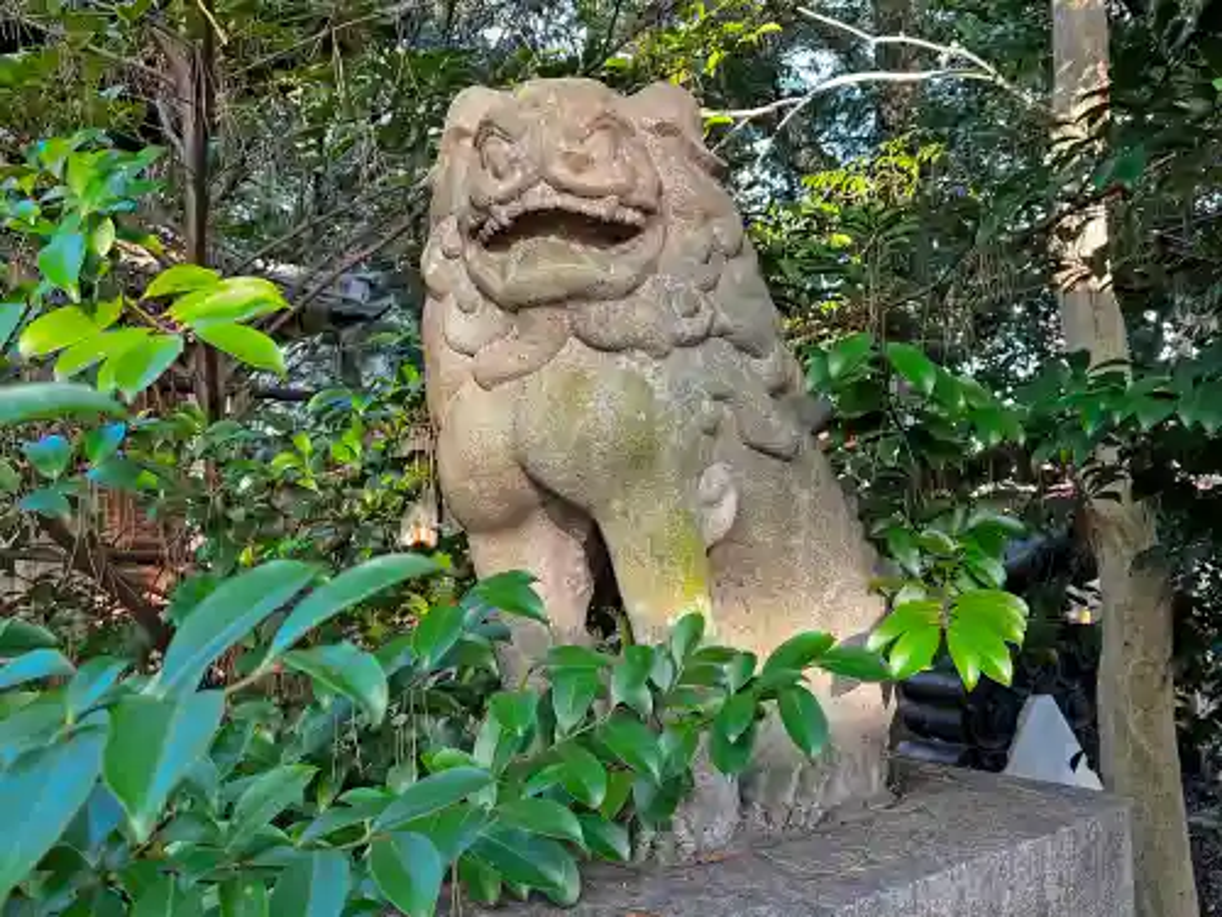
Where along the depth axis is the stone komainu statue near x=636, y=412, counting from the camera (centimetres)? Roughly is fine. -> 171 cm
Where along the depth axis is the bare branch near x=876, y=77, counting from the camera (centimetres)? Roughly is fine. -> 314 cm
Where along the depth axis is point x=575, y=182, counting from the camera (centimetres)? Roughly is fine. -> 170 cm
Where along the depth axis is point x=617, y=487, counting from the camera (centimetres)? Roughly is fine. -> 172 cm
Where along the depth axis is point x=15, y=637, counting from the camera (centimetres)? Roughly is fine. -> 119 cm
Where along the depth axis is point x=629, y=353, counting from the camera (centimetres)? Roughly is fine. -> 174 cm
